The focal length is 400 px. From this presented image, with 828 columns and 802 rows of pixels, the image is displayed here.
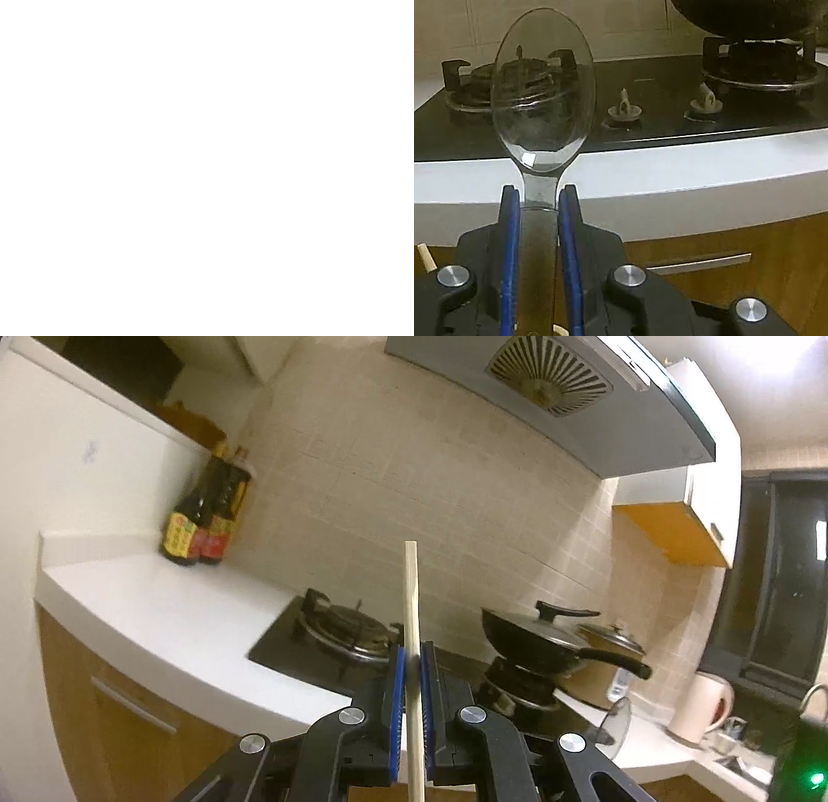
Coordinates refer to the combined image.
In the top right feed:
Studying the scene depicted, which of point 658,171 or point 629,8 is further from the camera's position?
point 629,8

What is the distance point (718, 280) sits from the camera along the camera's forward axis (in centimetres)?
41.4

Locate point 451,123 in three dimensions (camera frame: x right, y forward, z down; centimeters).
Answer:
(-22.9, 50.2, -5.8)

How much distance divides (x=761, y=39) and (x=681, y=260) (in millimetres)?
377

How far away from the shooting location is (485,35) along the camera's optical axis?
32.11 inches

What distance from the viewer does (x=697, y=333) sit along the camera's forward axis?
0.075 metres

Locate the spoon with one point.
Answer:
(542, 87)

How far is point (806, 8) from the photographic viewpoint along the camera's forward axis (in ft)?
1.613

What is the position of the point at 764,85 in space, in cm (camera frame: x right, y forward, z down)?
(21.8, 55.4, -11.5)

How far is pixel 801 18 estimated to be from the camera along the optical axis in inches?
20.07

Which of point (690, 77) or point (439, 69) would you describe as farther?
point (439, 69)

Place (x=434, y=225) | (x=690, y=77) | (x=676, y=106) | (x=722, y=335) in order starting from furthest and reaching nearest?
(x=690, y=77)
(x=676, y=106)
(x=434, y=225)
(x=722, y=335)

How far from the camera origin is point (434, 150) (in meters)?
0.422

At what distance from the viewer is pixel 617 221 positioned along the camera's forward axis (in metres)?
0.346

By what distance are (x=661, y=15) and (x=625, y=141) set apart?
0.528 metres

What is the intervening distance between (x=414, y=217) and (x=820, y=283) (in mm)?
477

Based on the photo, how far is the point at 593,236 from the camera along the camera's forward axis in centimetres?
10.0

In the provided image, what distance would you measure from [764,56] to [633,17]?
0.351 metres
